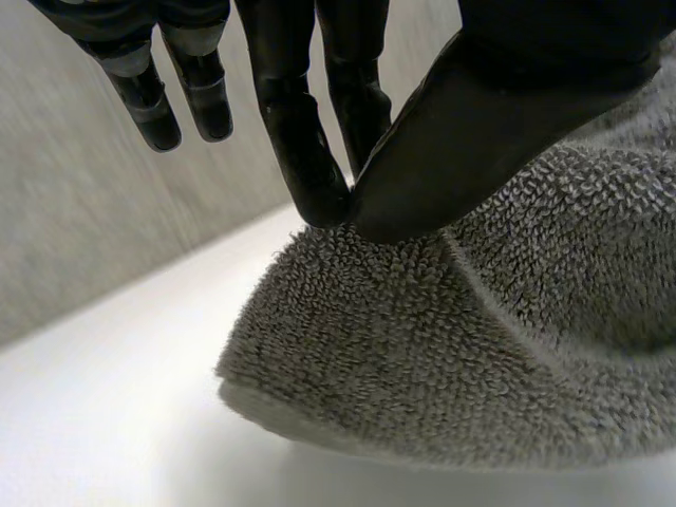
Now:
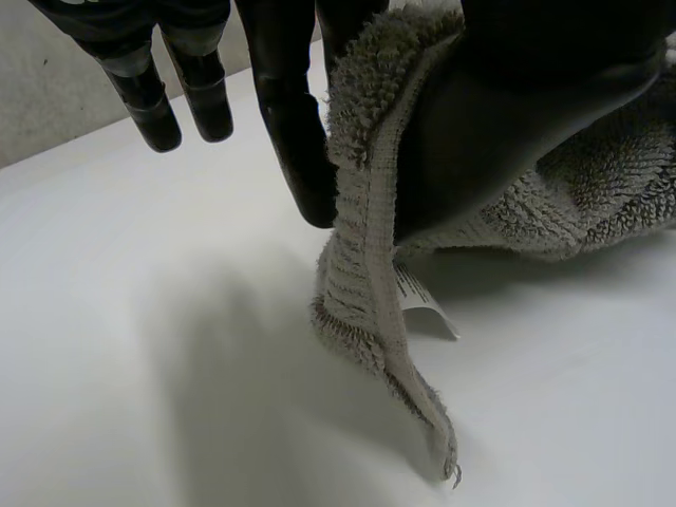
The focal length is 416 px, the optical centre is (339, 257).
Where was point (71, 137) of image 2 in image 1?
[49, 324]
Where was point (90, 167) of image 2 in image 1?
[62, 360]
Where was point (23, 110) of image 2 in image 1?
[5, 306]
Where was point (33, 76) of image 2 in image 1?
[17, 275]
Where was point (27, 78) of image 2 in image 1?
[12, 278]
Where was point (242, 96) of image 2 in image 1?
[213, 271]
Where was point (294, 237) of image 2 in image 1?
[248, 447]
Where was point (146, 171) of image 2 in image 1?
[114, 364]
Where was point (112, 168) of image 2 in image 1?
[83, 361]
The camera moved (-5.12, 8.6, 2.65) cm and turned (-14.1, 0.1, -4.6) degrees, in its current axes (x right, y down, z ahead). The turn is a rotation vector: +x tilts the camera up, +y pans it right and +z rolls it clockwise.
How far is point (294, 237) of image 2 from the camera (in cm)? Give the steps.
Match in image 1: (248, 447)
Lens distortion: small
Without the rotation = (248, 447) rotated by (14.1, -0.1, 4.6) degrees = (244, 327)
Parallax in y = 327 - 237 = 90 px
Pixels from centre = 327 - 257 = 70 px
Depth = (focal length × move down - pixels from centre × move ahead) / parallax = (416 × 8.6 - 70 × 2.65) / 90 = (3577.6 - 185.5) / 90 = 3392.1 / 90 = 37.7 cm
